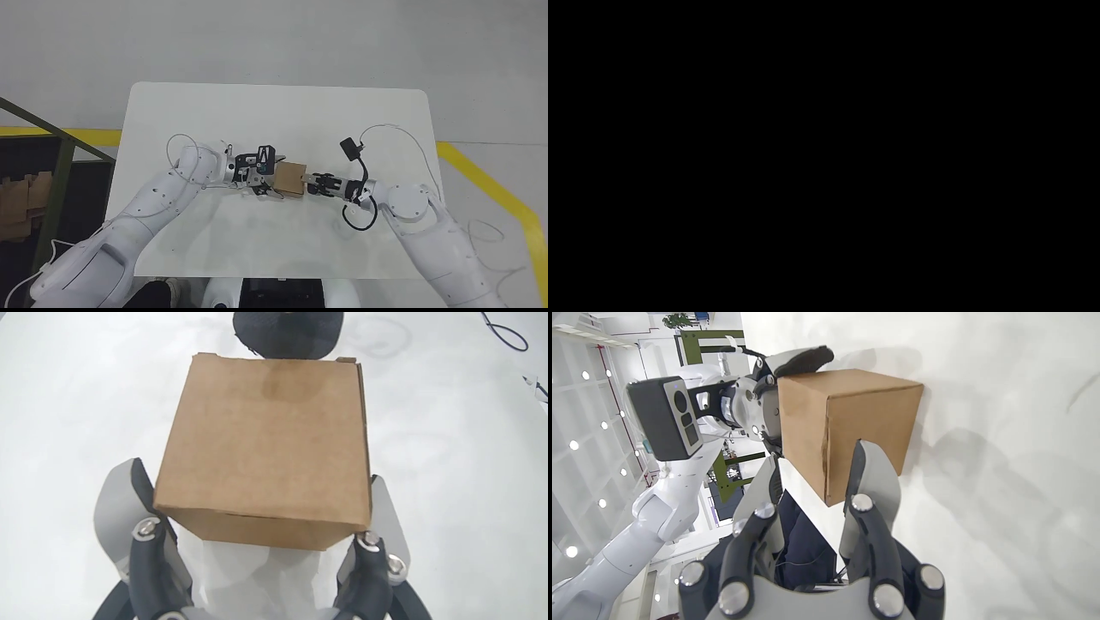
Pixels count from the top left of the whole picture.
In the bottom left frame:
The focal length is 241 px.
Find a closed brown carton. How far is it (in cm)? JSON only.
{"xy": [267, 444], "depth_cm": 9.3}
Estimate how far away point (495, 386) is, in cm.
21.4
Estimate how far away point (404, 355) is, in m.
0.231
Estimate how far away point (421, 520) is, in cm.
16.2
